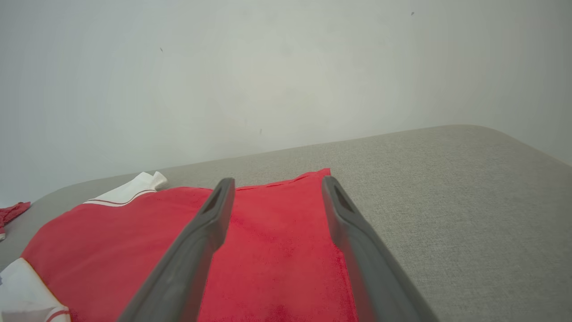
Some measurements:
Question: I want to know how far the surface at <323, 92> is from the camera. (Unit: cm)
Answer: Somewhere near 54.3 centimeters.

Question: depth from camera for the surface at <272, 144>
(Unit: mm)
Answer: The depth is 623 millimeters.

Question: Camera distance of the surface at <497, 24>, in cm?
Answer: Roughly 43.7 centimeters from the viewpoint.

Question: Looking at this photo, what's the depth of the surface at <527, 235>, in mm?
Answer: 186 millimeters or so.

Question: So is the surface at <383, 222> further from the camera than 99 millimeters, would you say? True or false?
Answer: True.

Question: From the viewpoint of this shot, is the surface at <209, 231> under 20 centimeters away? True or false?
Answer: True.

